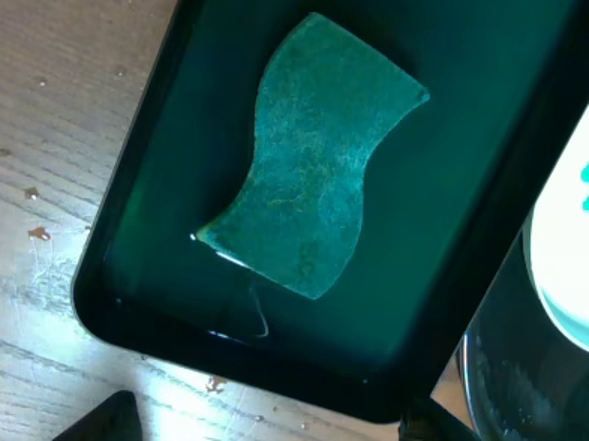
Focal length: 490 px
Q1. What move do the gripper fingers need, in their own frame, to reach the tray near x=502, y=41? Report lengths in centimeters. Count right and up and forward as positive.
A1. +12.0, +5.8, +20.1

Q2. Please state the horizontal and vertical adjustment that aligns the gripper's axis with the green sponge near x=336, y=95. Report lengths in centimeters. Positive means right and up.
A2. +2.9, +3.7

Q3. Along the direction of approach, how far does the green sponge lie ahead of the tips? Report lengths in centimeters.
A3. 15.6

